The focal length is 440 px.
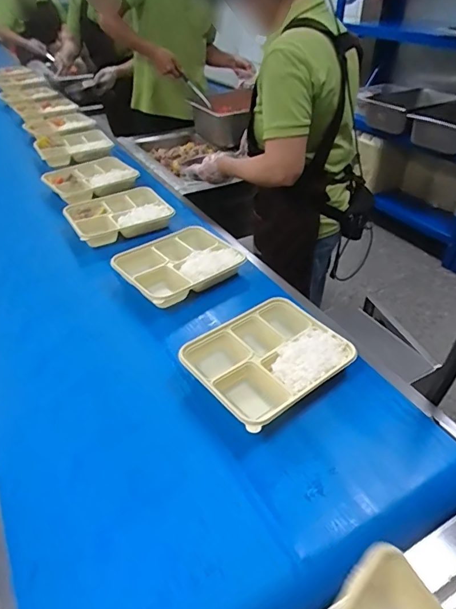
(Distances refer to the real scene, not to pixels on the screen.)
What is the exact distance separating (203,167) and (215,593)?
0.96 meters

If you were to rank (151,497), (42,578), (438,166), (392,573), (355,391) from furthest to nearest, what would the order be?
1. (438,166)
2. (355,391)
3. (151,497)
4. (42,578)
5. (392,573)

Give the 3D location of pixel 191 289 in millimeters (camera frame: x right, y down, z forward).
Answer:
(-75, -31, 906)

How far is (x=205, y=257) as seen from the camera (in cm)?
96.9

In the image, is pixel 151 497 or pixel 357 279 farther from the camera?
pixel 357 279

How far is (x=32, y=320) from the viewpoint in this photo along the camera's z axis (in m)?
0.94

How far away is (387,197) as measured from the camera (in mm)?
2584

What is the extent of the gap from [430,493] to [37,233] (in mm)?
1135

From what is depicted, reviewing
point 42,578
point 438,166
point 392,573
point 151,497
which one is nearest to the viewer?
point 392,573

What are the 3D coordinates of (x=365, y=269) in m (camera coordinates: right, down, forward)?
(0.700, -0.175, 2.259)

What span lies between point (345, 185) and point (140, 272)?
1.887 ft

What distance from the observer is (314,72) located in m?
0.92

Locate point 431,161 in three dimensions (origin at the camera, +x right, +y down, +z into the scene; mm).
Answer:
(1091, -764, 2388)

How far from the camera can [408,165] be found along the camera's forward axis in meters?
2.41

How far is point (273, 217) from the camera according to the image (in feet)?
3.97

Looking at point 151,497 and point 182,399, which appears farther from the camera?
point 182,399

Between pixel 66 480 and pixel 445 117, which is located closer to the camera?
pixel 66 480

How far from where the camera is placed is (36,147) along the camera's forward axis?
150.0cm

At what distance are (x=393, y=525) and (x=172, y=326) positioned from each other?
1.622 ft

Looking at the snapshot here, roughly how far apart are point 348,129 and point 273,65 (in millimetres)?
254

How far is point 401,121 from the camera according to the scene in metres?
2.33

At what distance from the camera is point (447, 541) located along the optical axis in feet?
1.86

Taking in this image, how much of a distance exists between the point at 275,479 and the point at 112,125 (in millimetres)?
2296
